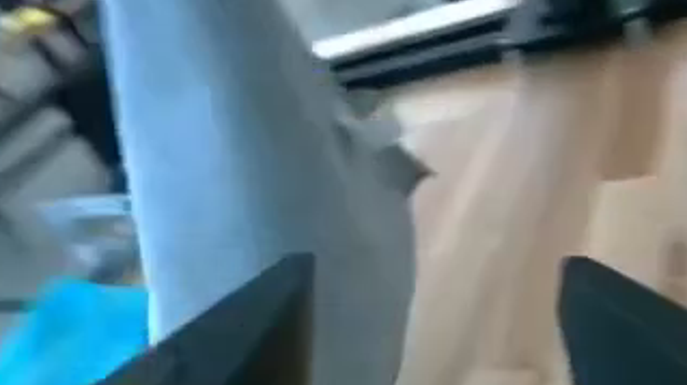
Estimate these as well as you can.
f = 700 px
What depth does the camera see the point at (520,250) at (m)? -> around 0.406m
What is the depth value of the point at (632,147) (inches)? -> around 17.1in
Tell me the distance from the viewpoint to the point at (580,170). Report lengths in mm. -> around 441mm
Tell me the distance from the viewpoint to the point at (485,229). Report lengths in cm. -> around 44.0cm
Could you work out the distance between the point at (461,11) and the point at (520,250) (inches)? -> around 16.5in
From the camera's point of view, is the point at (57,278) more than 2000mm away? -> yes
